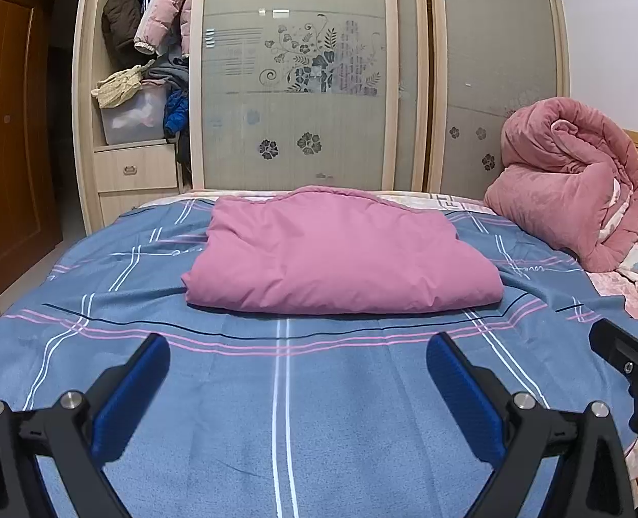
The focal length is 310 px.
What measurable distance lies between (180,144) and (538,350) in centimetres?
131.6

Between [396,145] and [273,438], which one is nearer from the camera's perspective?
[273,438]

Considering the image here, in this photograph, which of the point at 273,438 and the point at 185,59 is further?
the point at 185,59

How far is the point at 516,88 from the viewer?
1101 mm

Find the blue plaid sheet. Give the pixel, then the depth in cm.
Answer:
[215, 431], 25.1 cm

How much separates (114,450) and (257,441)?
0.721 ft

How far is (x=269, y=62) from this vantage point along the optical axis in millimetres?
1007

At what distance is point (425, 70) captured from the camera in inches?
42.64

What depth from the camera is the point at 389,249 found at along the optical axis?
1.719 ft

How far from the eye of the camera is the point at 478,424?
0.247 feet

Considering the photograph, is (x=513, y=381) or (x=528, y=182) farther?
(x=528, y=182)

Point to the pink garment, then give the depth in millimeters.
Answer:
(342, 263), 470 millimeters

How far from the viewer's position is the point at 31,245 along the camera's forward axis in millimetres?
1412

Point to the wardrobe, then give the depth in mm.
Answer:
(296, 74), 1039 mm

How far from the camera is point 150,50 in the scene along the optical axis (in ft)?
3.00

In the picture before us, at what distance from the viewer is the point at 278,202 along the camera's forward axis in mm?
627

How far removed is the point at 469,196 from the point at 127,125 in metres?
1.58

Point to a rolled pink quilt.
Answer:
[572,175]

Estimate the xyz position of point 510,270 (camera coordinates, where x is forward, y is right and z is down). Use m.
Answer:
(0.599, 0.423, 0.030)

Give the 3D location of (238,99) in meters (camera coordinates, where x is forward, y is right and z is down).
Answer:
(1.056, -0.301, -0.610)

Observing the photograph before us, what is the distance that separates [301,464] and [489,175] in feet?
4.75
